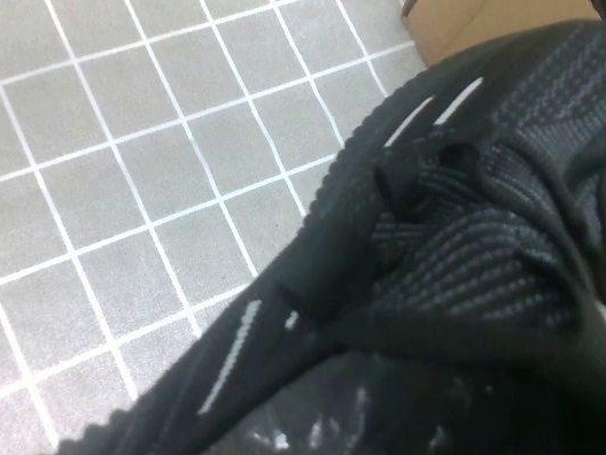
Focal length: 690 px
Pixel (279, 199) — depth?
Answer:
37.3 centimetres
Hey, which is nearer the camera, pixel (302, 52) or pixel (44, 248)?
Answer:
Pixel (44, 248)
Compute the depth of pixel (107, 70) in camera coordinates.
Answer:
36.9 centimetres
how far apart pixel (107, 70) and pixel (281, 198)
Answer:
11.3 centimetres
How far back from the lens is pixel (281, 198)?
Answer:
37.4 centimetres
